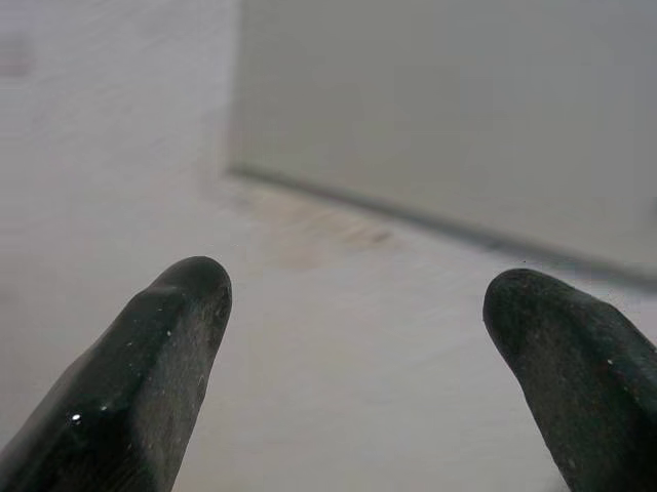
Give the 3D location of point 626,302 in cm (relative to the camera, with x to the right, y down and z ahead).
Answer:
(14.0, 2.5, 19.5)

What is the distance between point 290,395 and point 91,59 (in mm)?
237

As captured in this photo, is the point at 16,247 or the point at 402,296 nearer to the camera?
the point at 402,296

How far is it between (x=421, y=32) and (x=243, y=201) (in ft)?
0.41

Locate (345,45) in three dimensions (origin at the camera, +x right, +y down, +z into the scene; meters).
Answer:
(0.007, -0.091, 0.186)

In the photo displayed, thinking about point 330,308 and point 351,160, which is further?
point 330,308

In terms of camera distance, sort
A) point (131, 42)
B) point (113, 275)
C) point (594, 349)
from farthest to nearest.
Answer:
point (113, 275), point (131, 42), point (594, 349)

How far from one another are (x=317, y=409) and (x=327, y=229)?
0.438ft

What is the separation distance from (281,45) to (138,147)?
0.351 feet

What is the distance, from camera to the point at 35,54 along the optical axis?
0.24m

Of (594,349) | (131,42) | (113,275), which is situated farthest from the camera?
(113,275)

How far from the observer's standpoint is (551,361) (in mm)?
77

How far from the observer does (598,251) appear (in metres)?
0.19

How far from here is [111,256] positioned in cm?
28.3

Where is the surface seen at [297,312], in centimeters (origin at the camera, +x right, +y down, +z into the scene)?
(-2.0, 3.9, 25.6)

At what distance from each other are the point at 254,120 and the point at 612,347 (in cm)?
18.9

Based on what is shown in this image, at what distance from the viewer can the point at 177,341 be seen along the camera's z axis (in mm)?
68

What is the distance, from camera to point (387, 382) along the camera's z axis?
25.8 centimetres

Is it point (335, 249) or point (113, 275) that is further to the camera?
point (113, 275)

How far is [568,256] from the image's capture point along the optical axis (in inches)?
7.65

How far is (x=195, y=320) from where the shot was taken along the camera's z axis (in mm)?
78

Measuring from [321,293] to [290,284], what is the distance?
20 millimetres

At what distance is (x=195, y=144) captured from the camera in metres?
0.23
